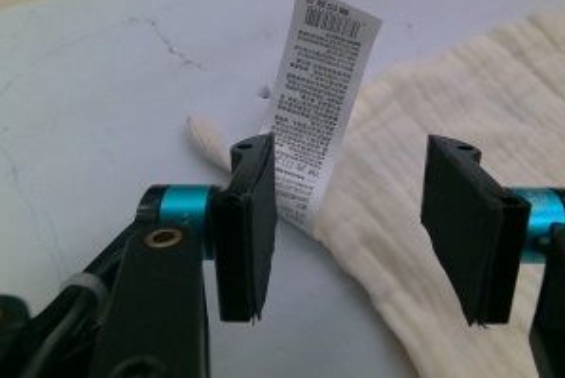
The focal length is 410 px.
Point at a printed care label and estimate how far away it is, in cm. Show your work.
Pixel: (334, 31)
Opposite edges: (271, 99), (345, 124)
Apparent size = sqrt((345 - 271)^2 + (124 - 99)^2) = 78 px
Physical size ≈ 2.8 cm
Distance from the camera = focal length * physical size / apparent size = 410 * 2.8 / 78 = 14.7 cm
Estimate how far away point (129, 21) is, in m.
0.181
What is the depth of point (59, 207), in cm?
13.5
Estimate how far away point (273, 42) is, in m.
0.186
